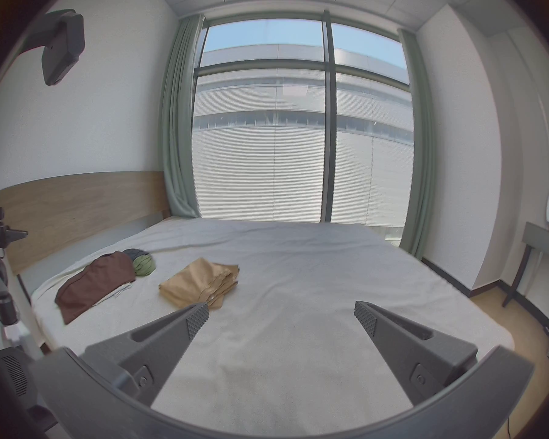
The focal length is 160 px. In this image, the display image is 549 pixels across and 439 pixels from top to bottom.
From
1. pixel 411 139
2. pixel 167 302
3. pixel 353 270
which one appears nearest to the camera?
pixel 167 302

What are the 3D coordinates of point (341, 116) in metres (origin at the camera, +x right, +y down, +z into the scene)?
(0.631, -0.990, 1.287)

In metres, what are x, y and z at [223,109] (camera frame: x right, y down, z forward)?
(-0.513, -1.094, 1.363)

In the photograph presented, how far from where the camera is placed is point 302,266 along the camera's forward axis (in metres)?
0.677

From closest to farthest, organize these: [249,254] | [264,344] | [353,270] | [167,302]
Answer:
1. [264,344]
2. [167,302]
3. [353,270]
4. [249,254]

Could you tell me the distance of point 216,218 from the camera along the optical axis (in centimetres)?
148.4

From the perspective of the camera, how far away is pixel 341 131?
4.316 feet

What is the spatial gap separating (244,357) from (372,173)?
1.678 metres

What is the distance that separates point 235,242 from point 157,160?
1.224 metres

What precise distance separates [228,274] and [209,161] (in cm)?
129.9

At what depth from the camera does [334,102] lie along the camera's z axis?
1212 mm

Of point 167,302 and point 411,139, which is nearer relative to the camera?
point 167,302

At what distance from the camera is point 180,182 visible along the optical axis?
138.0cm

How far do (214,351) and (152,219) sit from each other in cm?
140.8

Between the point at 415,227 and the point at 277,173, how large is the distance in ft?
5.009

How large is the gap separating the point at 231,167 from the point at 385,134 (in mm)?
1585

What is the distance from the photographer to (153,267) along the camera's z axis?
0.594 metres

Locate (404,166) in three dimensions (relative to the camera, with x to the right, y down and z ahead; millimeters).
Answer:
(1338, -562, 1299)

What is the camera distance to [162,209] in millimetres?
1371

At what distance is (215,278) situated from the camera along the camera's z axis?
503mm

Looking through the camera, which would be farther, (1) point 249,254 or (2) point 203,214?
(2) point 203,214

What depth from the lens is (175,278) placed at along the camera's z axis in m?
0.501

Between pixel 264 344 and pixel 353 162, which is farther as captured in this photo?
pixel 353 162
